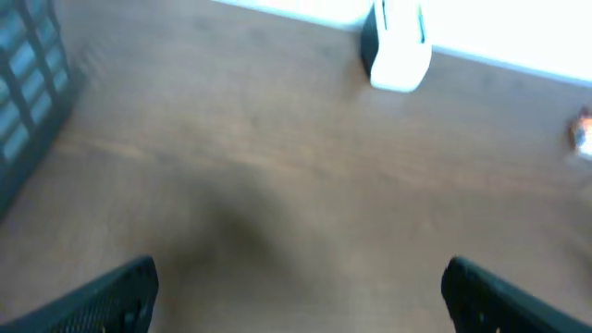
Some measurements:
Give me the depth of the point at <190, 228>. I need it in centimetres. -> 26.5
Give me the depth of the point at <493, 29>. I need it in centimetres. -> 58.8
Give me the depth of the point at <410, 187>. I need it in centimetres. -> 36.3
Give me the depth of the point at <210, 170>. I need it in centimetres. -> 30.5
Give me the depth of the point at <22, 124>. I need it in centimetres. -> 22.1
Give me the depth of the point at <80, 139>. I need it in centimetres. -> 28.8
